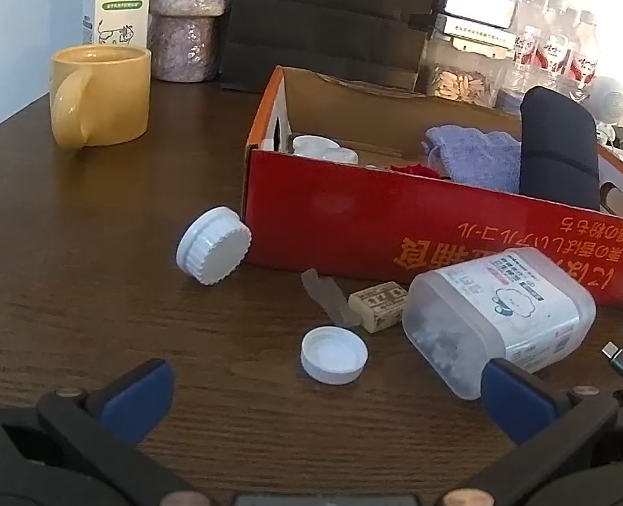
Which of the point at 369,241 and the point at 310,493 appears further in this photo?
the point at 369,241

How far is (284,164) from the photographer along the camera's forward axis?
240 millimetres

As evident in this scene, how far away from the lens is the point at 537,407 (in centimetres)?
10.0

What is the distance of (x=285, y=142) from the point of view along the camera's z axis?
42.0cm

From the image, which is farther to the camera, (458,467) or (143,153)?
(143,153)

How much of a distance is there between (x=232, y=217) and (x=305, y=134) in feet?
0.782

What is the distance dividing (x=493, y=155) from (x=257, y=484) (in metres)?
0.296

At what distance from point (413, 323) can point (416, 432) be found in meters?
0.060

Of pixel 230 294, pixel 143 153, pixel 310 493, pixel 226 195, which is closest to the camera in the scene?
pixel 310 493

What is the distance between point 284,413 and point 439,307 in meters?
0.085

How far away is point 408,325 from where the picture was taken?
0.240 meters

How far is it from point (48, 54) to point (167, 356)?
702 mm

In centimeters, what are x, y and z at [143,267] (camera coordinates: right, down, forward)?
(-9.5, 0.8, 26.2)

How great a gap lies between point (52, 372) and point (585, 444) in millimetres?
201

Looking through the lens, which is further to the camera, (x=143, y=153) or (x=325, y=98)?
(x=325, y=98)

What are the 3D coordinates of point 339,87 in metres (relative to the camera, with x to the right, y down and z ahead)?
(0.025, -0.155, 0.436)

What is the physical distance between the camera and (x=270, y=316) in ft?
0.805

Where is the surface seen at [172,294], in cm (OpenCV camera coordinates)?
(-7.3, 2.2, 24.6)

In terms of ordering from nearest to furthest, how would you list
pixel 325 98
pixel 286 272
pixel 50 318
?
pixel 50 318 → pixel 286 272 → pixel 325 98

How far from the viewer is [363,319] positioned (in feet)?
0.805

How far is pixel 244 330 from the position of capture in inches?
9.17

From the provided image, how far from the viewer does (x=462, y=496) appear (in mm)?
60

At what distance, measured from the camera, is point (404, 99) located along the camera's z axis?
441 mm
